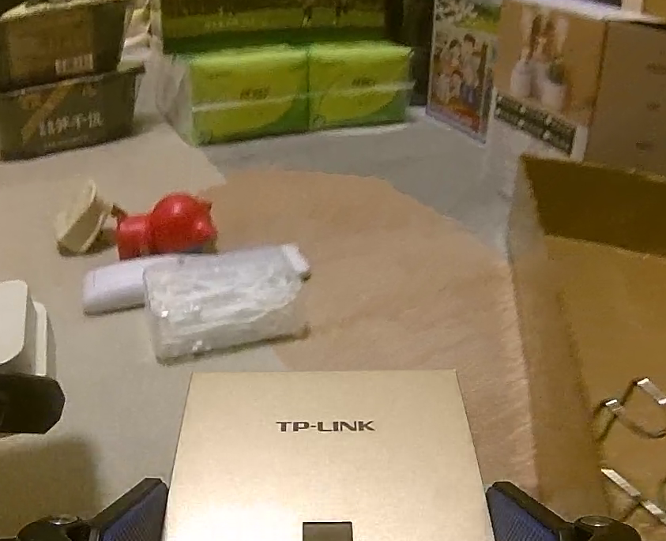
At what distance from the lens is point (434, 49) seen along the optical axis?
0.695 metres

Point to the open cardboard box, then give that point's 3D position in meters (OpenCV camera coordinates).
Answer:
(630, 213), at (0.226, -0.049, 0.411)

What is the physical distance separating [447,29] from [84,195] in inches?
18.51

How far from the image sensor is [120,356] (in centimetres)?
30.2

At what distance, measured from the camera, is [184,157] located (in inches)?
22.70

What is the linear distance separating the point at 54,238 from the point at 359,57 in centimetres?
38.5

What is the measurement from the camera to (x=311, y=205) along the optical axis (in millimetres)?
475

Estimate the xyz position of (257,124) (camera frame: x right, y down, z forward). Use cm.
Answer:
(-8.0, -15.8, 61.9)

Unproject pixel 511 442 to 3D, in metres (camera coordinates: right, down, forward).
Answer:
(0.082, 0.077, 0.254)

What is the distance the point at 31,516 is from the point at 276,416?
14.2 cm

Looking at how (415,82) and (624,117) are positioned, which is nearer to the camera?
(624,117)

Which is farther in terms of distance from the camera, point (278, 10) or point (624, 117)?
point (278, 10)

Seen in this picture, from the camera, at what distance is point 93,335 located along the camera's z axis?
318mm

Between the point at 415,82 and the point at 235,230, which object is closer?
the point at 235,230

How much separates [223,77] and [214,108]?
0.035 meters

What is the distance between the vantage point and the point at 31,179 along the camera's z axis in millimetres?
542

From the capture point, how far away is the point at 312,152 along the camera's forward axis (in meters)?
0.591

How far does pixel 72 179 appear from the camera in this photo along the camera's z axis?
1.755ft
